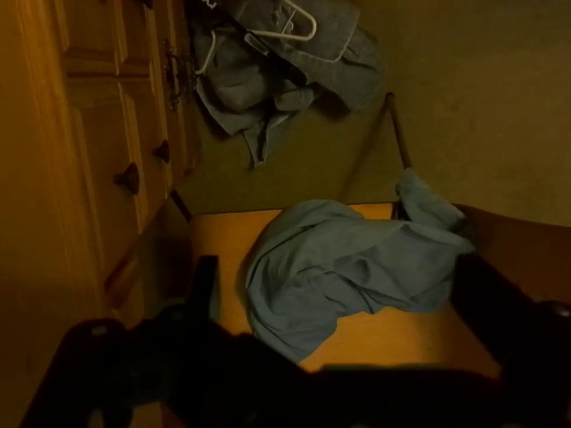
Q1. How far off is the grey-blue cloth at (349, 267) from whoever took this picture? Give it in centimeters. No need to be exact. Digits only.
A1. 67

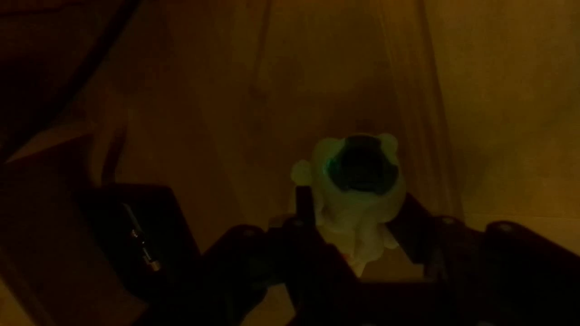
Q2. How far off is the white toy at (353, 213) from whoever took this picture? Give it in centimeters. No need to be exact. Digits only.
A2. 15

